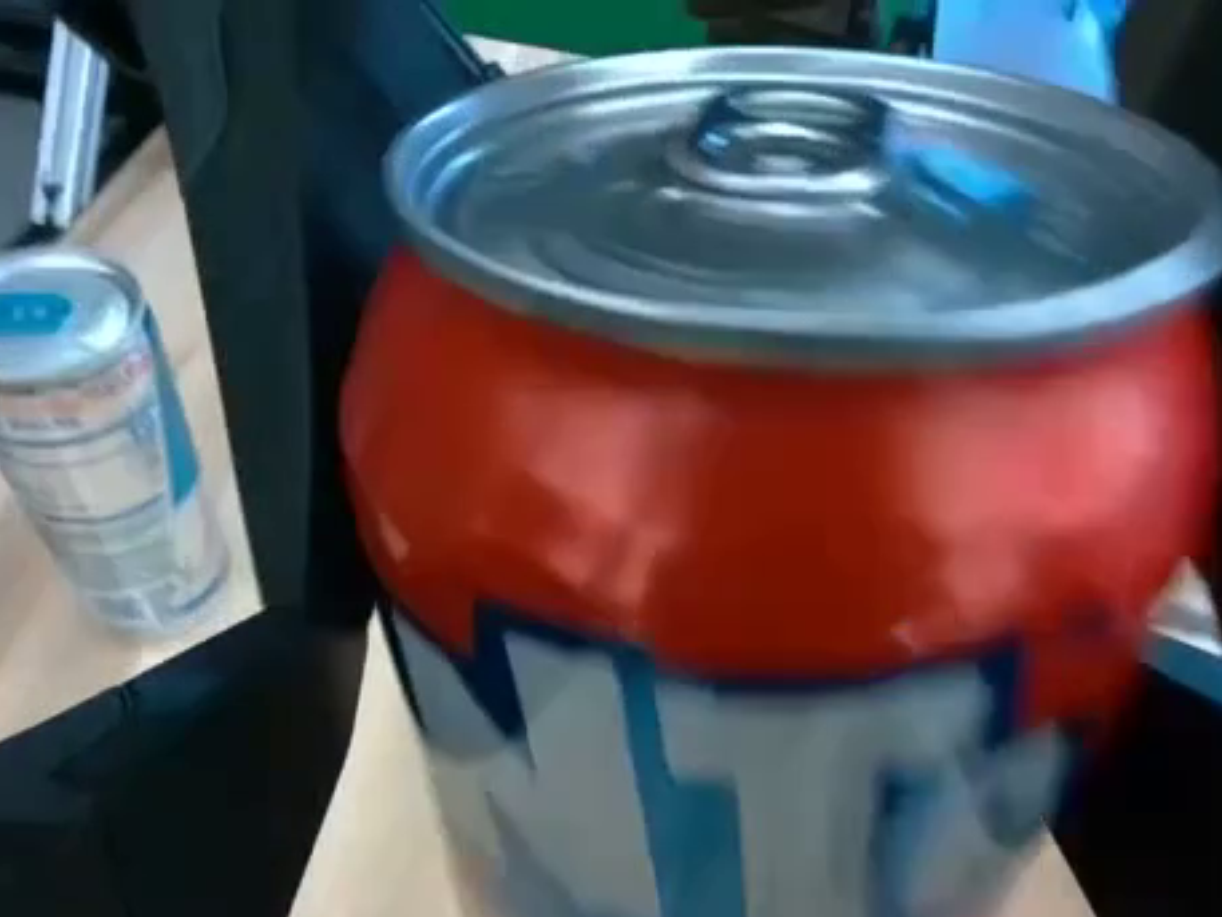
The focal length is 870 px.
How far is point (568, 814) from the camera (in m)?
0.061
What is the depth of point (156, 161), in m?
0.505
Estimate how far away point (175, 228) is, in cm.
46.7
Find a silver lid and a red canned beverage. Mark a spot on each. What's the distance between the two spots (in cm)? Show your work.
Silver lid: pixel (33, 311), depth ≈ 22.7 cm
Red canned beverage: pixel (782, 426), depth ≈ 4.9 cm
Difference across the image ≈ 16.6 cm
Depth difference = 22.7 − 4.9 = 17.8 cm
Total distance = √(difference across the image² + depth difference²) = √(16.6² + 17.8²) = 24.3 cm
